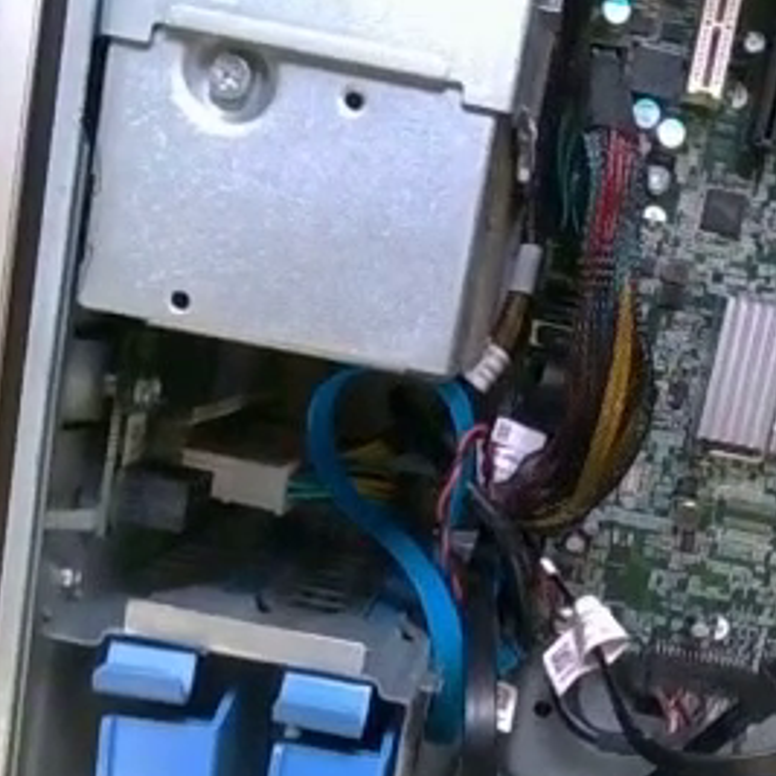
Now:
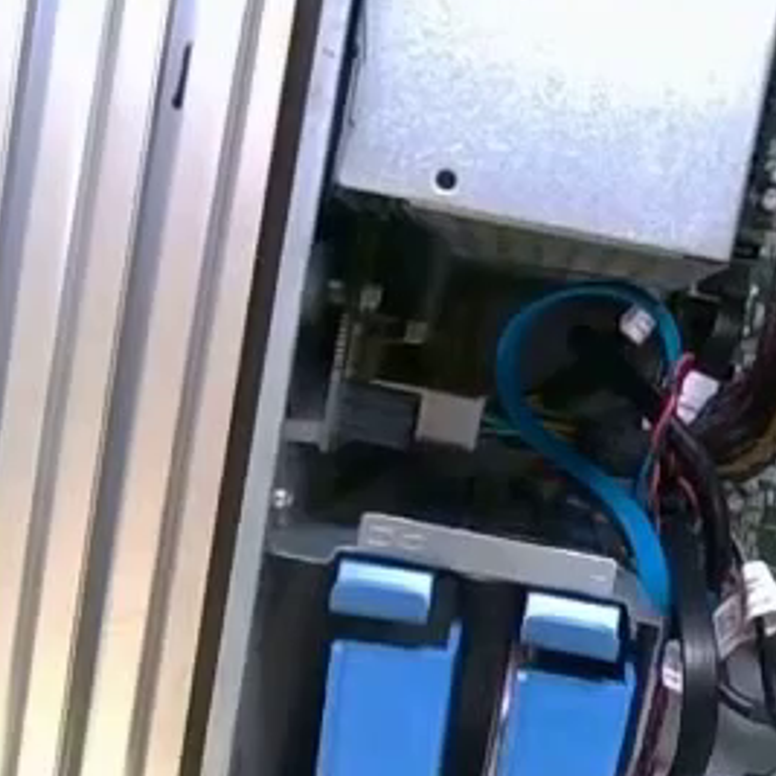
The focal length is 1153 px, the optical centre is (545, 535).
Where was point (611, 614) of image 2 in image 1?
[361, 692]
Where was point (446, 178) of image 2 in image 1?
[179, 299]
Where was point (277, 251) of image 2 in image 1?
[20, 370]
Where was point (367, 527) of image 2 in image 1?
[131, 613]
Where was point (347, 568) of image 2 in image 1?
[116, 649]
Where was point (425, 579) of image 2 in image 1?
[189, 659]
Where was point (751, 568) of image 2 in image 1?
[583, 605]
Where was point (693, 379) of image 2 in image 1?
[517, 433]
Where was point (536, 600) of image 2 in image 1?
[291, 678]
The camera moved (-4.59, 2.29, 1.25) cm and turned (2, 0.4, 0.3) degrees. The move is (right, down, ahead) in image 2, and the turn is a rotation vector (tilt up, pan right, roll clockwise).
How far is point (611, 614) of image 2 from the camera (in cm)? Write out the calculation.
Same point in image 1: (361, 692)
Lens distortion: small
With the camera's turn undone = (361, 692) rotated by (-2, -0.4, -0.3) degrees = (353, 734)
Disparity in x = 353 - 611 = -258 px
Pixels from centre = 353 - 545 = -192 px
Depth = (focal length × move right - pixels from centre × move ahead) / disparity = (1153 × (-4.59) - (-192) × 1.25) / (-258) = (-5292.27 - (-240)) / (-258) = -5052.27 / (-258) = 19.6 cm
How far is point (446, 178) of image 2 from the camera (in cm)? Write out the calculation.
Same point in image 1: (179, 299)
Lens distortion: small
With the camera's turn undone = (179, 299) rotated by (-2, -0.4, -0.3) degrees = (171, 342)
Disparity in x = 171 - 446 = -275 px
Pixels from centre = 171 - 545 = -374 px
Depth = (focal length × move right - pixels from centre × move ahead) / disparity = (1153 × (-4.59) - (-374) × 1.25) / (-275) = (-5292.27 - (-467.5)) / (-275) = -4824.77 / (-275) = 17.5 cm
